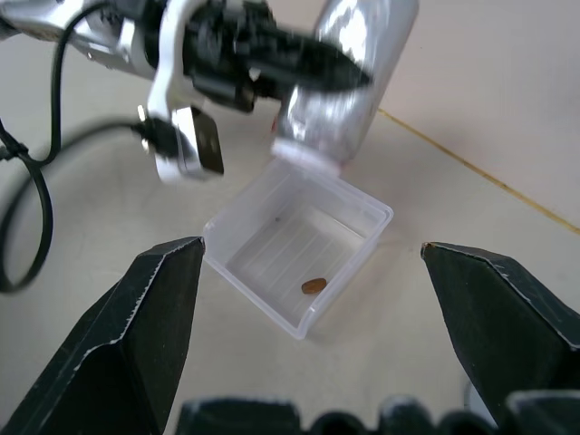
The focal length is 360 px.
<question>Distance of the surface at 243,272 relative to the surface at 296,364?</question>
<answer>3.0 inches</answer>
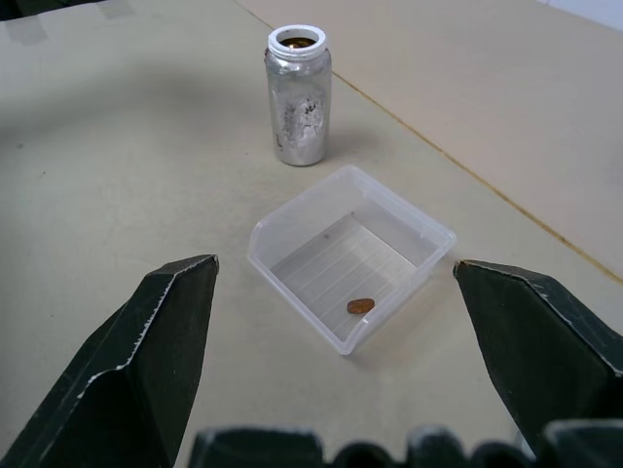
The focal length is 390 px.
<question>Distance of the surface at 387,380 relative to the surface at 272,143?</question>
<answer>9.1 inches</answer>
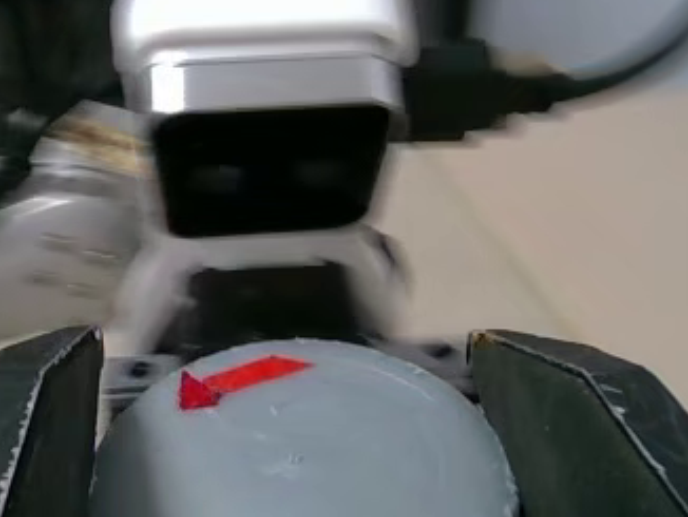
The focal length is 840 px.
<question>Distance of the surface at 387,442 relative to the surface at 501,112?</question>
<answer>3.7 inches</answer>
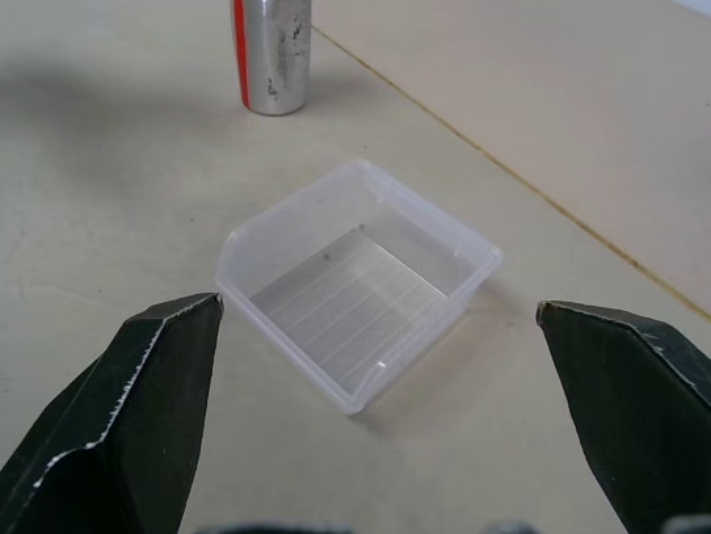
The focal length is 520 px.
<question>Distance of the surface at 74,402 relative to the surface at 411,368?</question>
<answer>7.8 inches</answer>
